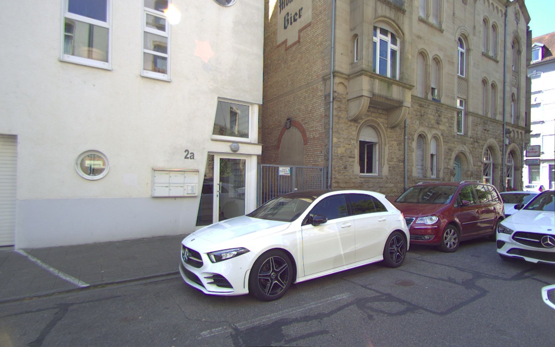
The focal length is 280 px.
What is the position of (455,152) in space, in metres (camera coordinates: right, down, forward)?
(10.13, -1.28, 16.34)

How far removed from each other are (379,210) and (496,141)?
18558mm

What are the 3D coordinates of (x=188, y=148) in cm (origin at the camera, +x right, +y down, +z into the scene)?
(-249, -70, 777)

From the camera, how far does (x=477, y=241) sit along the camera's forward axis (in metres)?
7.42

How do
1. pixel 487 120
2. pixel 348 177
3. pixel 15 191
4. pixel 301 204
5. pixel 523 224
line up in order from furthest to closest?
pixel 487 120 → pixel 348 177 → pixel 15 191 → pixel 523 224 → pixel 301 204

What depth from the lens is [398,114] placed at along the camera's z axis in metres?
12.0

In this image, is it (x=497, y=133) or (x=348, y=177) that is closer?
(x=348, y=177)

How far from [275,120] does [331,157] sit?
4.31 meters

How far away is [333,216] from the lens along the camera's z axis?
4533mm

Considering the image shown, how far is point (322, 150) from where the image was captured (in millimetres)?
11082

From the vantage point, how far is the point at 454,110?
1775 cm

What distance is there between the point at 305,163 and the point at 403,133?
4.89m

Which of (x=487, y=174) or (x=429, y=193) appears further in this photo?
(x=487, y=174)

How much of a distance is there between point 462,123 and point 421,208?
513 inches

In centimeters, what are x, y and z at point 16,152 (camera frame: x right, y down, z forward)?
(-546, -46, 590)

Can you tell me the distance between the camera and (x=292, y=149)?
41.9ft

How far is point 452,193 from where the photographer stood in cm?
679

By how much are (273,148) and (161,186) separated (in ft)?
25.0

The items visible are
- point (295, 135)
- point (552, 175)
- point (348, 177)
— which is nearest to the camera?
point (348, 177)

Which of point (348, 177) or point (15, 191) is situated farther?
point (348, 177)

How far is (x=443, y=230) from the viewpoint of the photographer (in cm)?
630

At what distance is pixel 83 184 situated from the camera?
652cm

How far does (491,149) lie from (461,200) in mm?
15186
